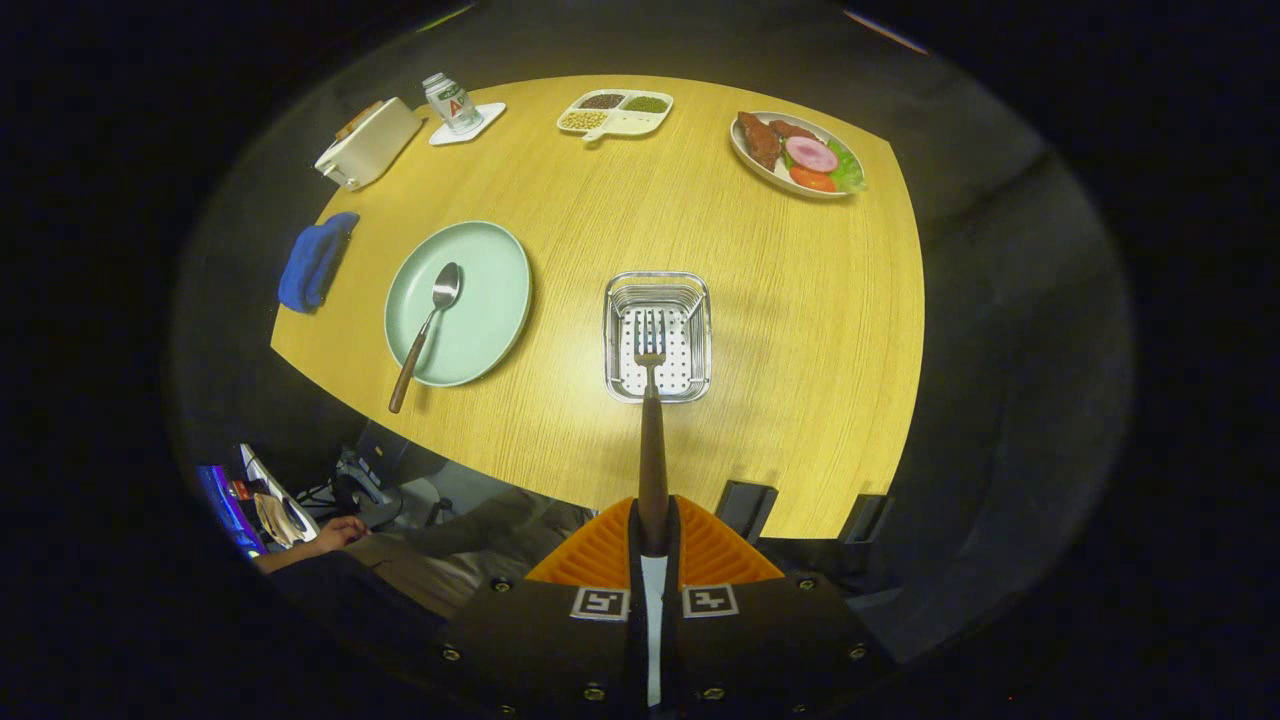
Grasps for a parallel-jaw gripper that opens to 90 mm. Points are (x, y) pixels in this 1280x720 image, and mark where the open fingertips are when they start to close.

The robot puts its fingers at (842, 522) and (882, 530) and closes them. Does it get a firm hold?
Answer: Yes

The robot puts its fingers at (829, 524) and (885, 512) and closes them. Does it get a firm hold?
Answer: No

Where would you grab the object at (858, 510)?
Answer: [[856, 545], [884, 488]]

